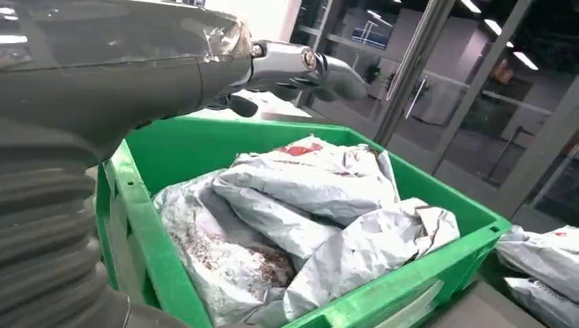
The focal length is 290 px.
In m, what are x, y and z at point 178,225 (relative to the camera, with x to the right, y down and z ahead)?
(-0.091, 0.048, 0.230)

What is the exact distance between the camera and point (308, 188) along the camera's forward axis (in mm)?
268

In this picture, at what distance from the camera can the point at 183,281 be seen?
0.428 feet

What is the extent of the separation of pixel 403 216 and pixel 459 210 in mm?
172

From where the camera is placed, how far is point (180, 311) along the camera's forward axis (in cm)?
11.8

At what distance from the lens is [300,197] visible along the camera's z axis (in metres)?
0.268

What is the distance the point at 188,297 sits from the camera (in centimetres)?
12.5

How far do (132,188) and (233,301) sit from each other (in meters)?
0.102

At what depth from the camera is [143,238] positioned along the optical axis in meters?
0.145

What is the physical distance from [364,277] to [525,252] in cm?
30.9

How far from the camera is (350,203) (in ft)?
0.869

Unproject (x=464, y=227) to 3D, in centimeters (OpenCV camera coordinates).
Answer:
(20.2, 7.4, 34.3)

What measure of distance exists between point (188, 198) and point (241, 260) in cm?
7.6

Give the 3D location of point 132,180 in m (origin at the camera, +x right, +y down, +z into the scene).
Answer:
(-0.102, 0.009, 0.183)

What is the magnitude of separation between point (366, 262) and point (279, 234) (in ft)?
0.261

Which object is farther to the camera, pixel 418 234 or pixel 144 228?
pixel 418 234

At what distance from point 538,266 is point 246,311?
0.362 m

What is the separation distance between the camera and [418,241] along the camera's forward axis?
0.209 m

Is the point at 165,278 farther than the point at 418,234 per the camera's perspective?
No

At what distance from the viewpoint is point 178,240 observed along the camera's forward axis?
0.219 m
